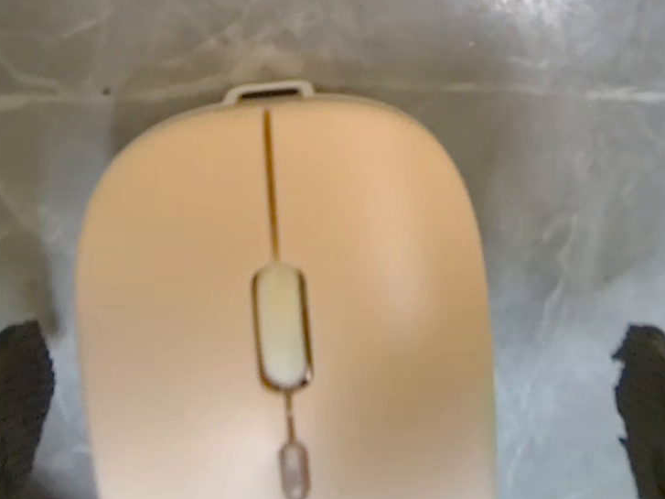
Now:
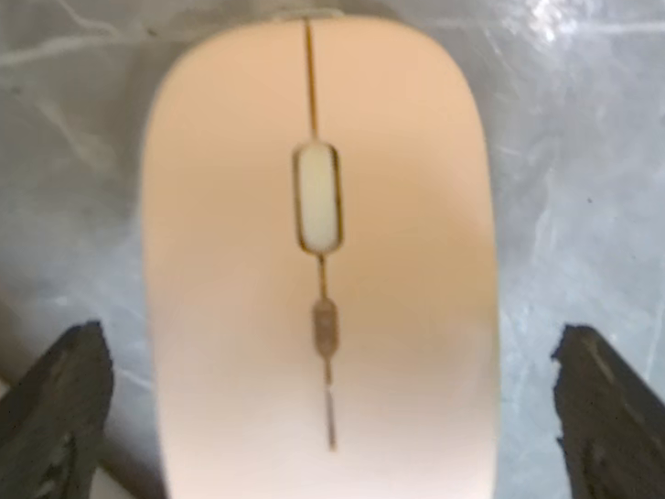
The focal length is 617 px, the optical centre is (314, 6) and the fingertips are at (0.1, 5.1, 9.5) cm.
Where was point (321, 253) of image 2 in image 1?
[287, 390]
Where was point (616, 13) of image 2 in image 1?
[655, 79]
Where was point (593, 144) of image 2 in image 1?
[615, 220]
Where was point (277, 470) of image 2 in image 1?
out of view
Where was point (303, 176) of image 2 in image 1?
[263, 302]
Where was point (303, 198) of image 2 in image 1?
[264, 327]
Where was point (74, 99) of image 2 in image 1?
[15, 164]
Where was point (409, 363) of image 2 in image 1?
out of view
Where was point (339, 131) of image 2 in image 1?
[305, 251]
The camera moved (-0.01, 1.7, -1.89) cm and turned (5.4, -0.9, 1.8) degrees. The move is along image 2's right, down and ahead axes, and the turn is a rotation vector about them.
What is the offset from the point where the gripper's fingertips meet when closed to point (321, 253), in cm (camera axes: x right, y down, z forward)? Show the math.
Same point in image 1: (287, 390)
Lens distortion: small
Without the rotation = (287, 390) rotated by (-5.4, 0.9, -1.8) degrees = (309, 476)
Disparity in y = 476 − 253 = 223 px
Pixels from centre = 476 − 6 = 470 px
Depth = (focal length × move down − pixels from centre × move ahead) ÷ disparity = (617 × 1.7 − 470 × (-1.89)) ÷ 223 = (1048.9 − (-888.3)) ÷ 223 = 1937.2 ÷ 223 = 8.7 cm
Right of the camera ≈ 0.1 cm
Down from the camera ≈ 3.2 cm
Offset = (right, down, depth) − fingertips = (0.1, 3.2, 8.7) − (0.1, 5.1, 9.5) = (0.0, -1.9, -0.8) cm
Would the fingertips close on that exact spot? no
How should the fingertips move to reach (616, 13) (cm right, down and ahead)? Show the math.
Same point in image 1: (655, 79)
Lens distortion: small
Without the rotation = (655, 79) rotated by (-5.4, 0.9, -1.8) degrees = (676, 128)
Disparity in y = 128 − 13 = 115 px
Pixels from centre = 128 − 6 = 122 px
Depth = (focal length × move down − pixels from centre × move ahead) ÷ disparity = (617 × 1.7 − 122 × (-1.89)) ÷ 115 = (1048.9 − (-230.58)) ÷ 115 = 1279.48 ÷ 115 = 11.1 cm
Right of the camera = (x − centre x) × depth ÷ focal length = (616 − 314) × 11.1 ÷ 617 = 5.4 cm
Down from the camera = (y − centre y) × depth ÷ focal length = (13 − 6) × 11.1 ÷ 617 = 0.1 cm
Offset = (right, down, depth) − fingertips = (5.4, 0.1, 11.1) − (0.1, 5.1, 9.5) = (5.3, -5.0, 1.6) cm
Would the fingertips close on that exact spot? no
